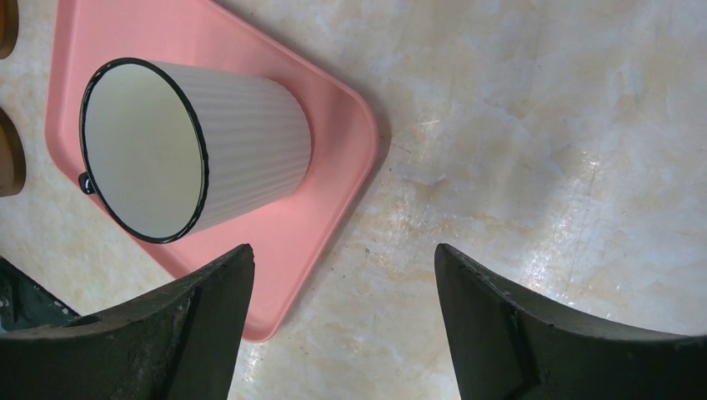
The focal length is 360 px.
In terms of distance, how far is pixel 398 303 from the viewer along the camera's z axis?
0.243 metres

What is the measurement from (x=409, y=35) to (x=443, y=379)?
219mm

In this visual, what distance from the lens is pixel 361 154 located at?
0.228 meters

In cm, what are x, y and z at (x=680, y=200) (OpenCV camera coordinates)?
(15.4, -0.1, 16.7)

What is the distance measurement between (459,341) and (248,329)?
0.234 metres

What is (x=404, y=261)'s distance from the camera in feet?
0.769

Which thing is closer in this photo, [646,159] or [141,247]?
[646,159]

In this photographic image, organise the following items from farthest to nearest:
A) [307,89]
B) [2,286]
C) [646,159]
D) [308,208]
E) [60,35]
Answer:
[2,286] > [60,35] > [308,208] > [307,89] > [646,159]

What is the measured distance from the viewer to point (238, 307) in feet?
0.409

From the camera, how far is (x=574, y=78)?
174mm

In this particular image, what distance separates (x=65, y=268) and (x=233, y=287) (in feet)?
1.408

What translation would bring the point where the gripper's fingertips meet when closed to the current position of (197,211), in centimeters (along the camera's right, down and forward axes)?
(-6.7, -1.6, 1.4)

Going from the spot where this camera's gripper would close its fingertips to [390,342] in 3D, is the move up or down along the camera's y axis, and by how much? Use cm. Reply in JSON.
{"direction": "down", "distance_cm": 7.9}

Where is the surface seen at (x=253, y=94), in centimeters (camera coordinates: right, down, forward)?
(-5.4, -5.8, 19.4)

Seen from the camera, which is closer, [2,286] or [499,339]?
[499,339]

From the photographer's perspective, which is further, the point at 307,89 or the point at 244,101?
the point at 307,89

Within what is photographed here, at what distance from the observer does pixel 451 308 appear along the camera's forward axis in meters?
0.126

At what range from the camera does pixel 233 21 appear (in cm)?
24.4

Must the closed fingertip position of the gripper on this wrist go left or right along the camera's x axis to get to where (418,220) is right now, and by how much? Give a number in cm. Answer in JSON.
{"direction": "right", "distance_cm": 4.4}

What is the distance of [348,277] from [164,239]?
12.4 centimetres

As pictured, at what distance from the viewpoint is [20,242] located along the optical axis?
454 mm

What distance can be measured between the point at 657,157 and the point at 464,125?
0.296 ft

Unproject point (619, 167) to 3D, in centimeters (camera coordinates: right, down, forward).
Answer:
(13.0, -1.7, 17.4)

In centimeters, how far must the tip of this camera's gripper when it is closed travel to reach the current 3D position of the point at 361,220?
9.3

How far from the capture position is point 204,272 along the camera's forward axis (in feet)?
0.355

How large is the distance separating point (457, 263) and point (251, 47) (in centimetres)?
20.6

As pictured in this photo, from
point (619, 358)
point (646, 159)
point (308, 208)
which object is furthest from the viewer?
point (308, 208)
